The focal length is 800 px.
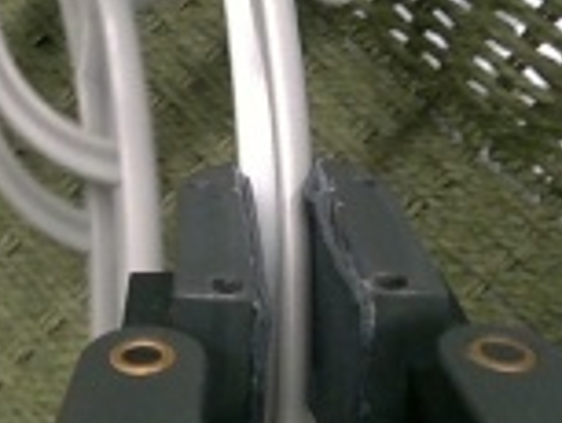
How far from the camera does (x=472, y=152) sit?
256mm

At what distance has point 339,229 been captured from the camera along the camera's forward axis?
0.091 metres

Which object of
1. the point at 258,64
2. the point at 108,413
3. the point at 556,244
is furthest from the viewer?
the point at 556,244

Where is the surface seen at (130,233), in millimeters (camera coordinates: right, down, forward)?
(-31, 4, 161)

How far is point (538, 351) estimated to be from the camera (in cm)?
7.5

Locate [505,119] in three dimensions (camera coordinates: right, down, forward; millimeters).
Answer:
(64, -27, 237)

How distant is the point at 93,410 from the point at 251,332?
0.020 meters

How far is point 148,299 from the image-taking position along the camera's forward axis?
8.8 cm

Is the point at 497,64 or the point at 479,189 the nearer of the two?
the point at 497,64

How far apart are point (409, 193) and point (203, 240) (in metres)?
0.170

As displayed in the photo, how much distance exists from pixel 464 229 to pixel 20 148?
0.134 m

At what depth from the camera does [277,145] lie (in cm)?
9.8

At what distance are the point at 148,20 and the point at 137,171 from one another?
0.112 meters

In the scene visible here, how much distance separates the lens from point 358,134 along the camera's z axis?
25.5 cm

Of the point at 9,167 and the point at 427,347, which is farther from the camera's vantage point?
the point at 9,167

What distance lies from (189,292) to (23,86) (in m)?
0.126

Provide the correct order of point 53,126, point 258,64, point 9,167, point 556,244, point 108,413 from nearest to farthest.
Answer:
point 108,413
point 258,64
point 53,126
point 9,167
point 556,244

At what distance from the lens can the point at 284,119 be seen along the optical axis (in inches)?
3.83

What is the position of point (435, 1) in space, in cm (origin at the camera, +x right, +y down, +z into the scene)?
(4.1, -5.7, 21.9)

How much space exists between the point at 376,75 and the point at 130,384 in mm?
207

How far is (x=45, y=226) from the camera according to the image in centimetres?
19.6

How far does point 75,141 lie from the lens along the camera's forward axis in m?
0.176

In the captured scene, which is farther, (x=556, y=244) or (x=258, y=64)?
(x=556, y=244)
